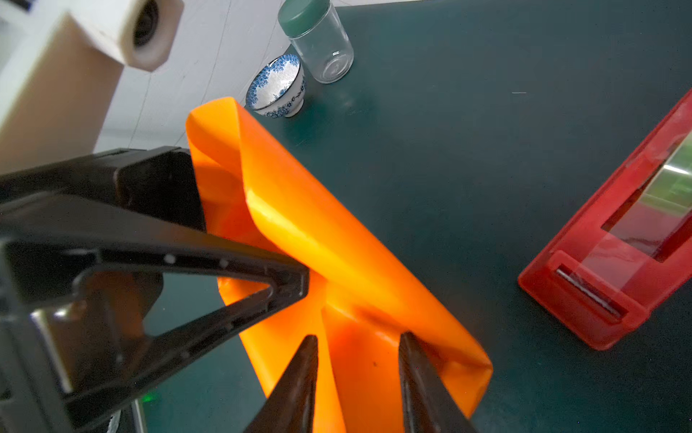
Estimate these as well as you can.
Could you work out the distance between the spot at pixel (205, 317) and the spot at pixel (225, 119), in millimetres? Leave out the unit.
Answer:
73
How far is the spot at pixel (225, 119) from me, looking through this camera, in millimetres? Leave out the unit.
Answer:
102
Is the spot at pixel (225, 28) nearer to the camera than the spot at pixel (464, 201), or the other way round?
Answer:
spot at pixel (464, 201)
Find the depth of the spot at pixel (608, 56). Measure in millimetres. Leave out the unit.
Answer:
243
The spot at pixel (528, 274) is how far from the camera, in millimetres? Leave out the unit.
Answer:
186
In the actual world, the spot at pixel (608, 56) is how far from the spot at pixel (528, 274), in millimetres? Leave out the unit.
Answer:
232
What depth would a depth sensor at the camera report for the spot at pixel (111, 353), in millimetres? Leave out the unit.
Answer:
71
